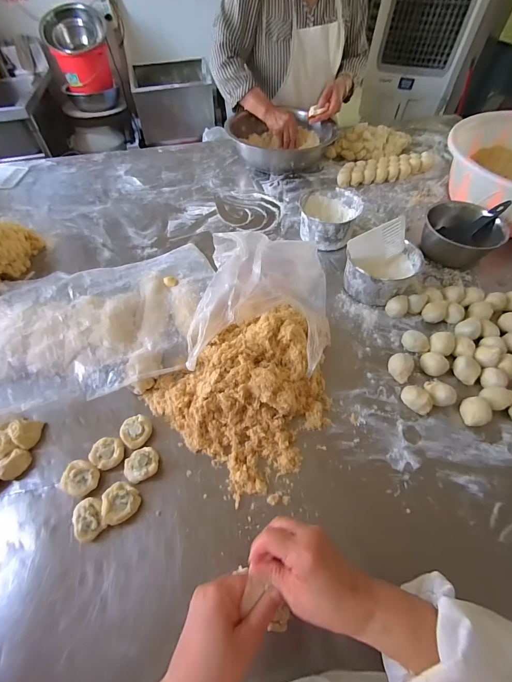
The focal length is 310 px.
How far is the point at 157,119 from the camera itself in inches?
76.77

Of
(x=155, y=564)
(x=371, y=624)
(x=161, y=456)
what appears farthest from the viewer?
(x=161, y=456)

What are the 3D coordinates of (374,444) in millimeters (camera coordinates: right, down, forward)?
(195, 172, 522)

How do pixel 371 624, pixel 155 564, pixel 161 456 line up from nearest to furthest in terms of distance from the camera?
pixel 371 624, pixel 155 564, pixel 161 456

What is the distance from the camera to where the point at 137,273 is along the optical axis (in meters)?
0.709

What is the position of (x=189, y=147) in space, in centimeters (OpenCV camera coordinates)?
(-25.2, -72.7, 114.9)

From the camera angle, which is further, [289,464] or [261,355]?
[261,355]

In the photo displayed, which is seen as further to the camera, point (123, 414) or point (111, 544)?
point (123, 414)

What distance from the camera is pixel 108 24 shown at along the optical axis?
1807 mm

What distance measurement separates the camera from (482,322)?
0.624m

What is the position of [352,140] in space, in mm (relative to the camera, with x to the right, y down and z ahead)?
(329, -687, 1067)

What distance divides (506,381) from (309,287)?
0.395 metres

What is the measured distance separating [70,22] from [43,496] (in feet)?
8.010

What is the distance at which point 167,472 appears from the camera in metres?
0.494

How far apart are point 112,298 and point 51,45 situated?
209.4 cm

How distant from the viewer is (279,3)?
3.098ft

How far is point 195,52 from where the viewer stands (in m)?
2.003

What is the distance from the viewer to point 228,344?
0.551 m

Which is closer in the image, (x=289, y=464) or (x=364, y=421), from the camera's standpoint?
(x=289, y=464)

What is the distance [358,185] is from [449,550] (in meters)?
0.939

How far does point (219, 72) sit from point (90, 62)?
4.278 ft

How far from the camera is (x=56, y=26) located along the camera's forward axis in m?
1.658

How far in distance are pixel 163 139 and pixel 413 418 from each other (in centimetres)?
228.0
